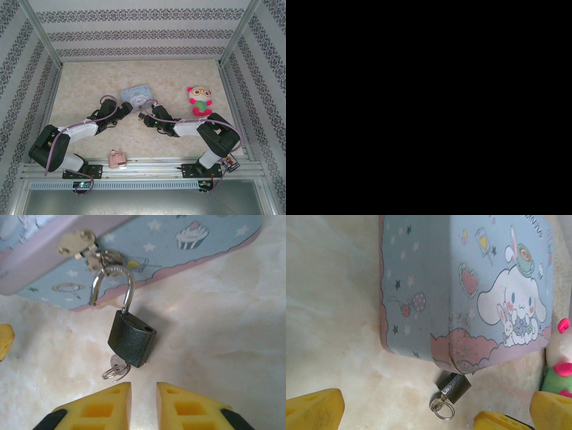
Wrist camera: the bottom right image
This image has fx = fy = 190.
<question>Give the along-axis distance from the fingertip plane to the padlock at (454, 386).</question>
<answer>Approximately 3.1 inches</answer>
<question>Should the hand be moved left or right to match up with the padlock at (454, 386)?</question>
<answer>Right</answer>
